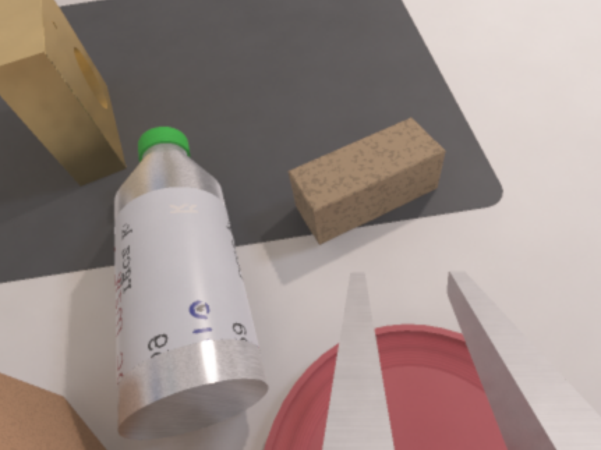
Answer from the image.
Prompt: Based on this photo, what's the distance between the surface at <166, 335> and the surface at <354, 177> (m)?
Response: 0.118

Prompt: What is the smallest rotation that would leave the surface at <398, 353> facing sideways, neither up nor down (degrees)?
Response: 69

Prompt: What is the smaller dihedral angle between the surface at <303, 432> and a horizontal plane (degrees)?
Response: 20

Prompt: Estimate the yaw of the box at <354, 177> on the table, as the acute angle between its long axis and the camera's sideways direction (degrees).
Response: 25

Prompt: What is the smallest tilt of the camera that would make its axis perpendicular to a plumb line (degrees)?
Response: 56

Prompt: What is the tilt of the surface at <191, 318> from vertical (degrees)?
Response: 70

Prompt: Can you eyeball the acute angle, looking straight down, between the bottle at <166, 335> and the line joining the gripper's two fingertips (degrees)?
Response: 71

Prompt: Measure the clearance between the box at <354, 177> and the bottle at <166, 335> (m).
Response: 0.039

